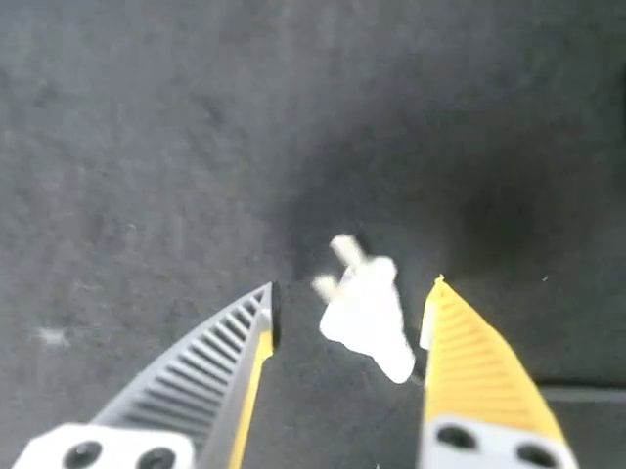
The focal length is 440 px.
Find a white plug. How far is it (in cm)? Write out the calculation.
Position in the image: (362, 318)
Opposite edges: (322, 319), (399, 302)
Apparent size = √((399 - 322)² + (319 - 302)²) = 79 px
Real size ≈ 2.4 cm
Distance from the camera = focal length × real size / apparent size = 440 × 2.4 / 79 = 13.4 cm
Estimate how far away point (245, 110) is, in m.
0.108
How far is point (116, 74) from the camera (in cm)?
10.5
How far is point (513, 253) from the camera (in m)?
0.127
